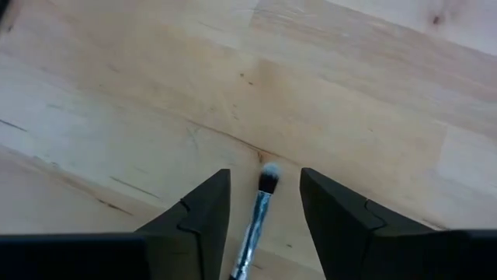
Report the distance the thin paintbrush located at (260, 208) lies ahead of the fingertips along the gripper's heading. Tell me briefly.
Around 0.6 centimetres forward.

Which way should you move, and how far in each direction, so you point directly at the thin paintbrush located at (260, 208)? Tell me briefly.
0.4 centimetres left and 1.9 centimetres down, roughly.

